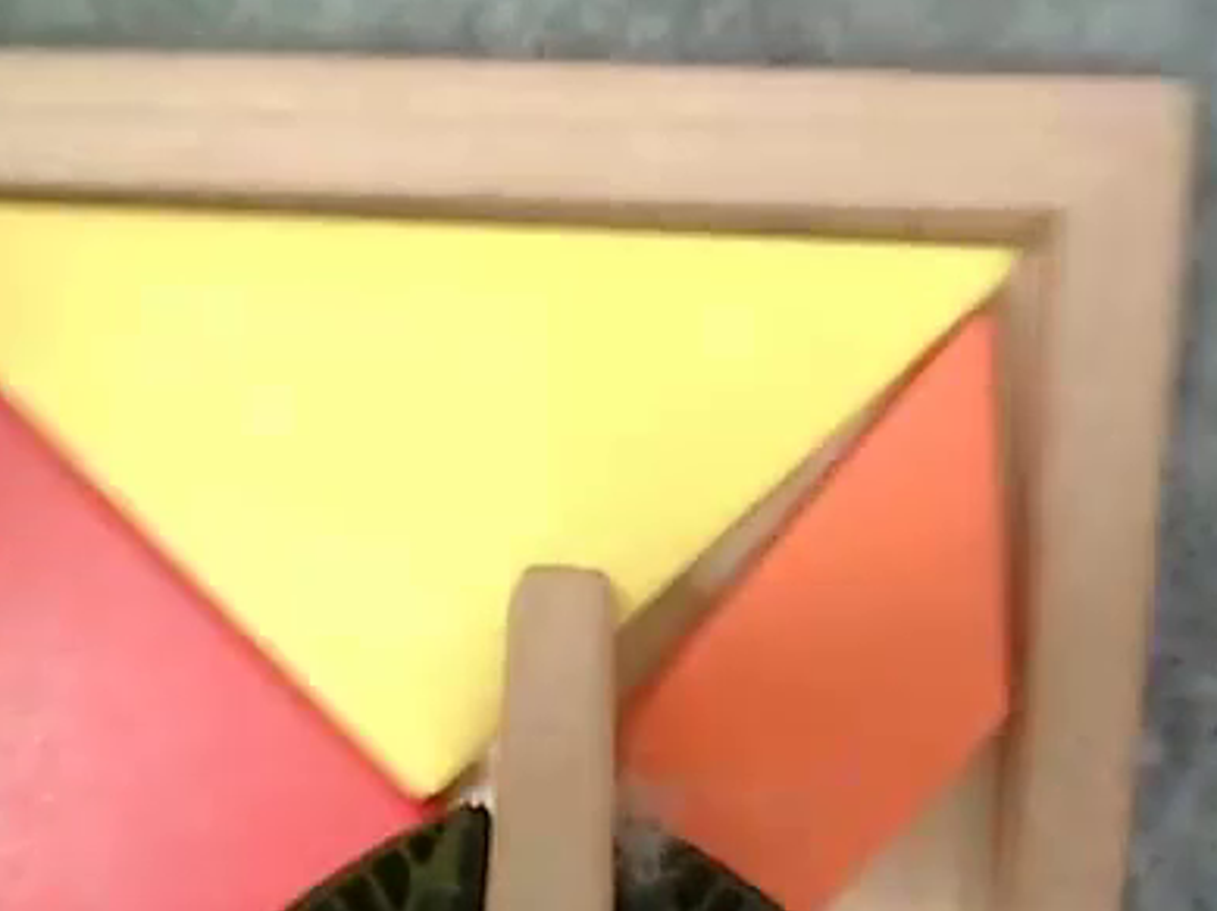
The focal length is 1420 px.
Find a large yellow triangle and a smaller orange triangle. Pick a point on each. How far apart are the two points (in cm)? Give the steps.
Large yellow triangle: pixel (392, 417), depth ≈ 12.6 cm
Smaller orange triangle: pixel (865, 655), depth ≈ 13.0 cm
Difference in the image plane ≈ 4.8 cm
Depth difference = 13.0 - 12.6 = 0.4 cm
Straight-line distance = √(difference in the image plane² + depth difference²) = √(4.8² + 0.4²) = 4.8 cm
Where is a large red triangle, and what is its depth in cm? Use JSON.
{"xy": [48, 730], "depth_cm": 13.6}
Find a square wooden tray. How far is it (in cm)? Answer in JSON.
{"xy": [455, 129], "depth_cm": 12.0}
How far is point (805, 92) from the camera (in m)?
0.119
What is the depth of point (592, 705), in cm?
11.5
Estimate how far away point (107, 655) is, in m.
0.134
